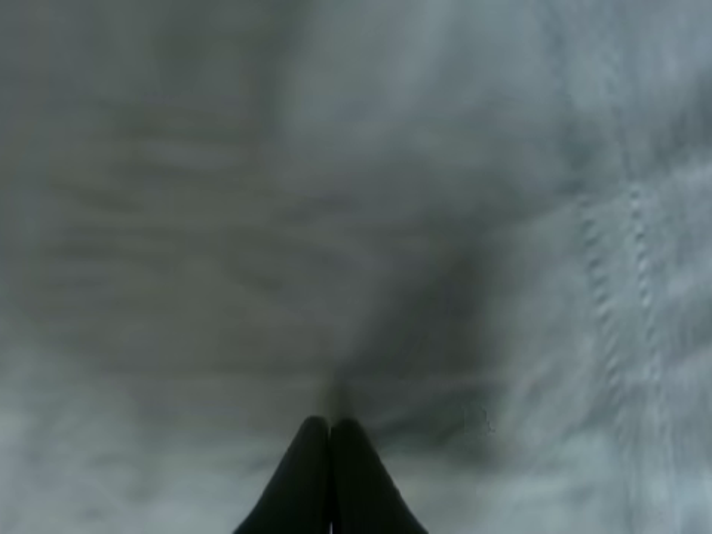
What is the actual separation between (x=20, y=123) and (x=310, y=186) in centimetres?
7.6

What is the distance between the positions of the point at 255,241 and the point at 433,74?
46mm

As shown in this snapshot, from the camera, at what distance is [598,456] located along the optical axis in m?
0.09

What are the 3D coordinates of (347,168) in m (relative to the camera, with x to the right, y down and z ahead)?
(-0.002, -0.018, 0.086)

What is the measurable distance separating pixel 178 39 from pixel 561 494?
0.367 ft

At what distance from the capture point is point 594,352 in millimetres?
82

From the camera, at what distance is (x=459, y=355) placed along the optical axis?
3.53 inches

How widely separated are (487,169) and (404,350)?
3.7cm

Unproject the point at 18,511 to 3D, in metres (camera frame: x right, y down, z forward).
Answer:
(-0.117, 0.084, 0.159)

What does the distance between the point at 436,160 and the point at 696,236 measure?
0.04 meters

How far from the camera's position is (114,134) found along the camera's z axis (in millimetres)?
100

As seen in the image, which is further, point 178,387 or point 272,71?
point 178,387

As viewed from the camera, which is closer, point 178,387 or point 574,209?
point 574,209

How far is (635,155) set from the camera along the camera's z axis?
7.2 cm

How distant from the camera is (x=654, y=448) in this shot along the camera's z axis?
84mm

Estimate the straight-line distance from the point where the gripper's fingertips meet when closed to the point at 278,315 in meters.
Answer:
0.03

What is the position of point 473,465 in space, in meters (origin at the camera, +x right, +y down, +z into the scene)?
(0.023, 0.038, 0.095)

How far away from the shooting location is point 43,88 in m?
0.10

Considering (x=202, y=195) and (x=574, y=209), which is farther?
(x=202, y=195)

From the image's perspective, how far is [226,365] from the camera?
109mm

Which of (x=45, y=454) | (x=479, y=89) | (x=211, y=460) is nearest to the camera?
(x=479, y=89)

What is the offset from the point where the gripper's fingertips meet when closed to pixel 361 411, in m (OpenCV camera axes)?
(0.006, -0.005, 0.005)

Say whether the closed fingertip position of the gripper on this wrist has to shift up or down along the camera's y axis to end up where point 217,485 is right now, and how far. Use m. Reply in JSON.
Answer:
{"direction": "down", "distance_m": 0.022}

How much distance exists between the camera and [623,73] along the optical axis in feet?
0.23

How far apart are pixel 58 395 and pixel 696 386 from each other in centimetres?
15.0

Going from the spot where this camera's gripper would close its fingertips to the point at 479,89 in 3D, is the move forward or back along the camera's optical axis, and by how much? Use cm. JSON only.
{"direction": "back", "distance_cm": 1.9}

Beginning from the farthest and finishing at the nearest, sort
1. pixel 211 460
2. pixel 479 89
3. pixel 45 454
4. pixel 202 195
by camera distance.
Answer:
pixel 45 454 > pixel 211 460 > pixel 202 195 > pixel 479 89
